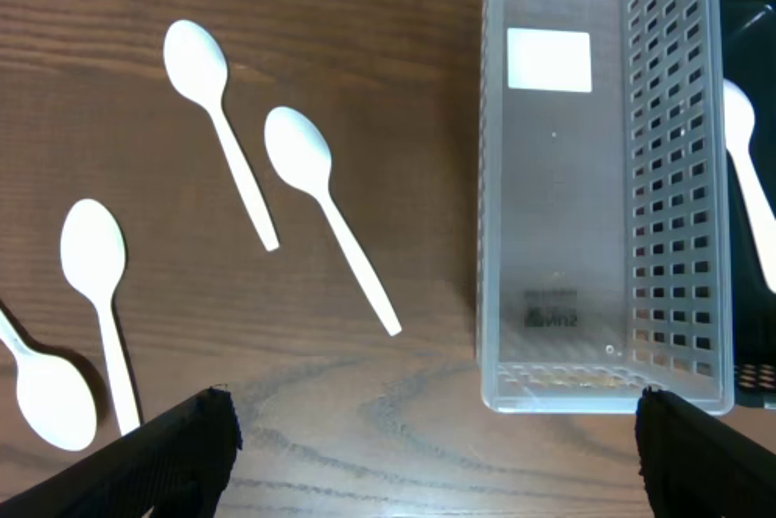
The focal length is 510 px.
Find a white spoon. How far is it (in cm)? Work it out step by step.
Position in the image: (294, 139)
Edge pixels: (276, 107), (390, 335)
Apparent size = sqrt((390 - 276)^2 + (335 - 107)^2) = 255 px
Actual size: about 16.9 cm
Depth = focal length * actual size / apparent size = 510 * 16.9 / 255 = 33.8 cm
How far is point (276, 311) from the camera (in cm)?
32.2
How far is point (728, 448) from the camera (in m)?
0.069
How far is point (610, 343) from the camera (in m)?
0.339
